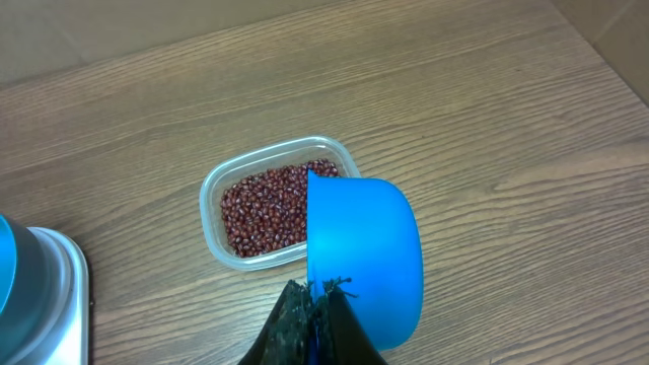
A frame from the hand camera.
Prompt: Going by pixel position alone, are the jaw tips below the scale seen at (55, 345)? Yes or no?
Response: No

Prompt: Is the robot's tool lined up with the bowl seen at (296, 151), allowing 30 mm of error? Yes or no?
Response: No

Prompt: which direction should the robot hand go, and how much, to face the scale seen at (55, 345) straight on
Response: Left: 261 mm, down: 207 mm

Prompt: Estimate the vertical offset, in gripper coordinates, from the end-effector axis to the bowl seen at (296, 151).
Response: Down: 48 mm

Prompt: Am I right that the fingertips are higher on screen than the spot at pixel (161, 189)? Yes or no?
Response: No

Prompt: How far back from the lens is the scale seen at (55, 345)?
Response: Roughly 318 mm

